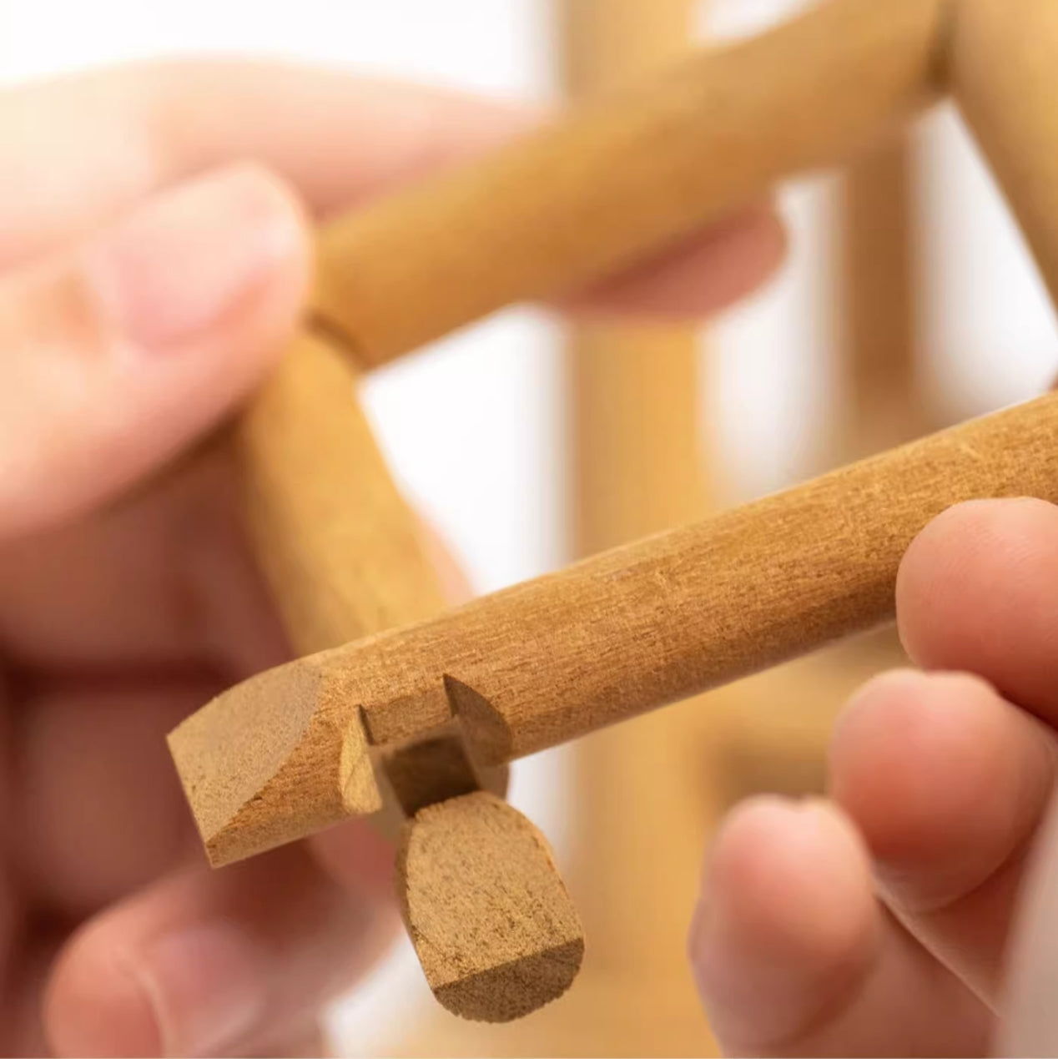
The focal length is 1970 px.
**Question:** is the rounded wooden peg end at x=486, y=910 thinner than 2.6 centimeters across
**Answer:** yes

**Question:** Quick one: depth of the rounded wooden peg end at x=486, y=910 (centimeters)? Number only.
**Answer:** 13.8

